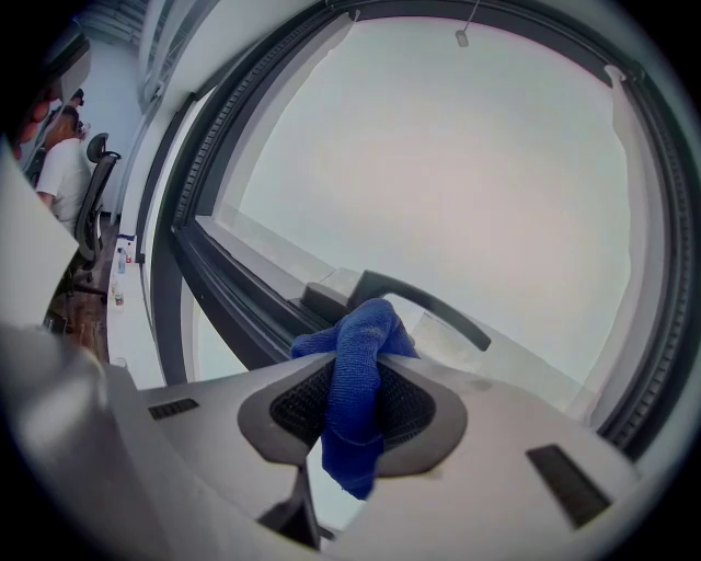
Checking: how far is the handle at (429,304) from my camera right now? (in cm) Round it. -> Roughly 13 cm.
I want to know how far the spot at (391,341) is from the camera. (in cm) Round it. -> That's 11 cm.
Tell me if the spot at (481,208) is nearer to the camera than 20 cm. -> yep
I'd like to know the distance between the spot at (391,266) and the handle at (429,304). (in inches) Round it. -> Straight line: 2 in.
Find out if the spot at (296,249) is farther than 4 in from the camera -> yep
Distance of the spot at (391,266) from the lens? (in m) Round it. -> Maybe 0.17 m.
